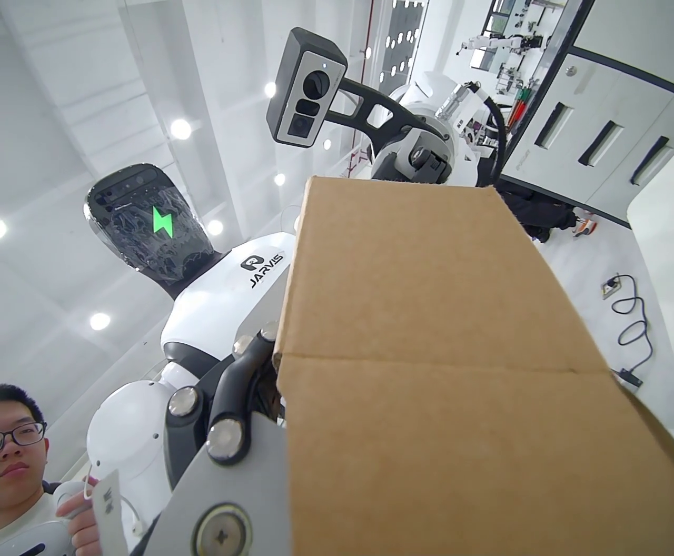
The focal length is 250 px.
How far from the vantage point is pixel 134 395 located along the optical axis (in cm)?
31.8

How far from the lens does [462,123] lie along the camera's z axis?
0.205 m

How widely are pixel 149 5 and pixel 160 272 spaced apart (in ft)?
13.207

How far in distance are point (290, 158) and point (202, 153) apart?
162.7 cm

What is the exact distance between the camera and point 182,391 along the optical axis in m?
0.076

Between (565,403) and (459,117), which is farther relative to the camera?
(459,117)

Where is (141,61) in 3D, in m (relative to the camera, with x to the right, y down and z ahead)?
(-2.112, -2.405, 2.714)

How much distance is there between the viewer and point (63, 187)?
8.591 feet

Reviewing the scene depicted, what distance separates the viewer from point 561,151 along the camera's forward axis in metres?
0.685

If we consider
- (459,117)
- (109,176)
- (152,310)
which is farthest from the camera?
(152,310)

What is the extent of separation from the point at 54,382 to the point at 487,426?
16.128ft

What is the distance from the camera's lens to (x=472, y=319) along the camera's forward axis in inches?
2.43

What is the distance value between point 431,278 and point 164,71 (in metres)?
4.257

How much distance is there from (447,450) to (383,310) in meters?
0.031

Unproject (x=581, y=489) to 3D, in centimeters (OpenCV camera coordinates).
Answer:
(4.5, 3.8, 3.8)

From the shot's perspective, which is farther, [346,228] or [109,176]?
[109,176]

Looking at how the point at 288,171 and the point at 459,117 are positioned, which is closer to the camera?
the point at 459,117

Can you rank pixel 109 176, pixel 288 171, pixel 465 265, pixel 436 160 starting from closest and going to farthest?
pixel 465 265, pixel 436 160, pixel 109 176, pixel 288 171

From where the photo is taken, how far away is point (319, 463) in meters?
0.045

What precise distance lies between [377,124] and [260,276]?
0.245m

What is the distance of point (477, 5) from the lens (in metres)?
4.304

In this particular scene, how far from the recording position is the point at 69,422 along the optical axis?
3342 mm

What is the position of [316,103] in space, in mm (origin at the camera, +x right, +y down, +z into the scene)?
(-7, -116, 173)
